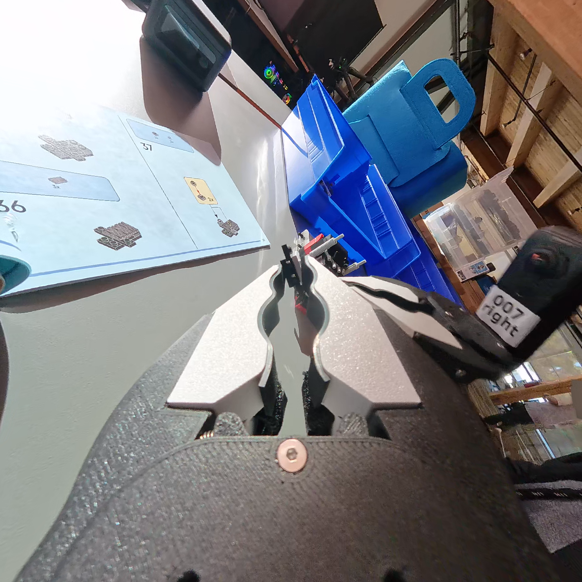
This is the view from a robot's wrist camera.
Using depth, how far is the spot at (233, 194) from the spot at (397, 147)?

About 0.539 m

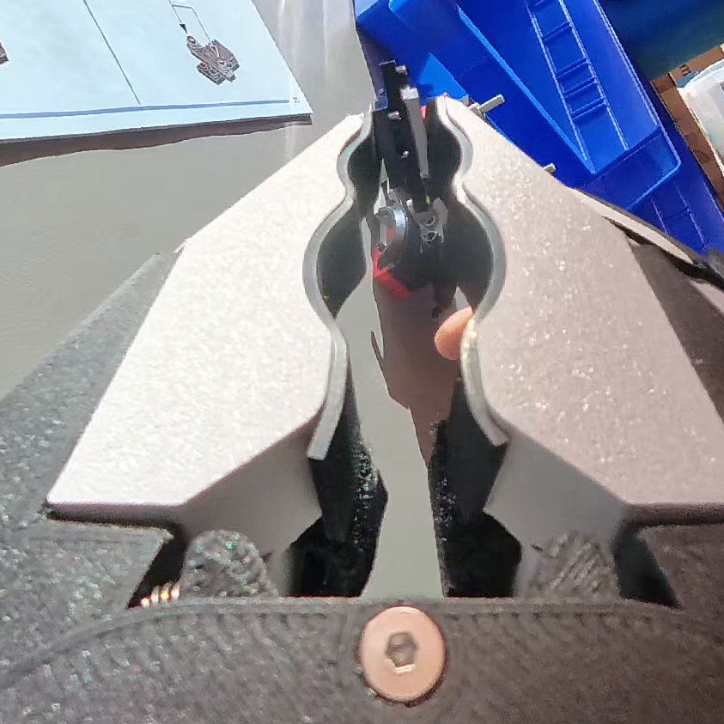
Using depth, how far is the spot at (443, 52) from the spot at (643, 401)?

About 0.322 m

